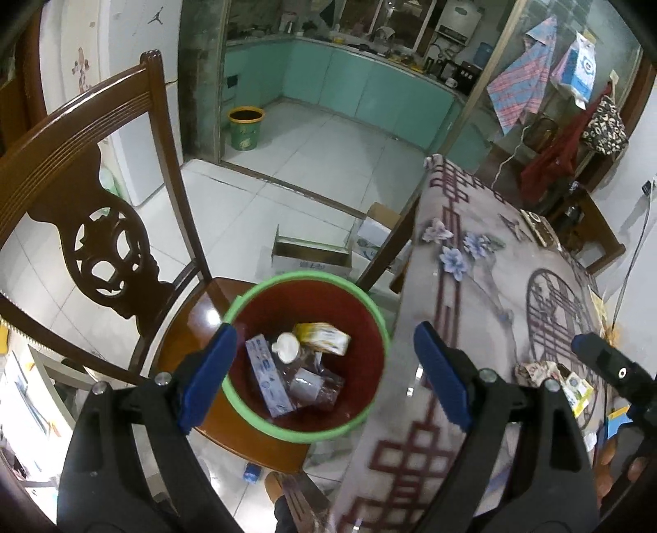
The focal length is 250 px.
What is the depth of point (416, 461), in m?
0.193
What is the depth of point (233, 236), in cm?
119.3
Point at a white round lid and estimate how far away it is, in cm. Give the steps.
Location: (285, 346)
Endpoints: (277, 337), (297, 357)
Span in the image = √((297 − 277)² + (357 − 337)²) = 28 px
Actual span ≈ 4.5 cm
Distance from the camera = focal length × actual span / span in the image = 250 × 4.5 / 28 = 40.2 cm
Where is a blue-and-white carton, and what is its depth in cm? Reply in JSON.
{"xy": [267, 377], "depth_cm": 37.9}
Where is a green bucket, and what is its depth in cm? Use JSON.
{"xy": [245, 129], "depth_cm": 148.9}
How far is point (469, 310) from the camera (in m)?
0.329
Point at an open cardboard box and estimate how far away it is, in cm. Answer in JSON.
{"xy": [312, 254], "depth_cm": 105.7}
